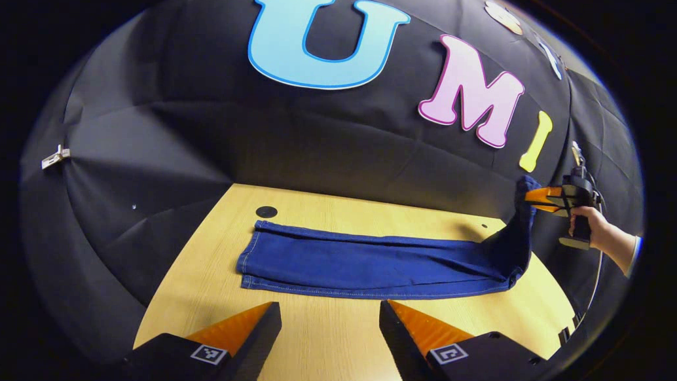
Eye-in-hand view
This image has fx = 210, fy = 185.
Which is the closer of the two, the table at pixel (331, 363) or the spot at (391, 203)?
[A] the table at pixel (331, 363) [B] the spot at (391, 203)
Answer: [A] the table at pixel (331, 363)
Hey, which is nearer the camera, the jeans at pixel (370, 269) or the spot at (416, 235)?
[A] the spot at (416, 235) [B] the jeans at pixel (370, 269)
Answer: [B] the jeans at pixel (370, 269)
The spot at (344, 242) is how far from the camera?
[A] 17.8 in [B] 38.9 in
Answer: [A] 17.8 in
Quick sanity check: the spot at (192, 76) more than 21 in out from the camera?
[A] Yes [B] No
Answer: [B] No
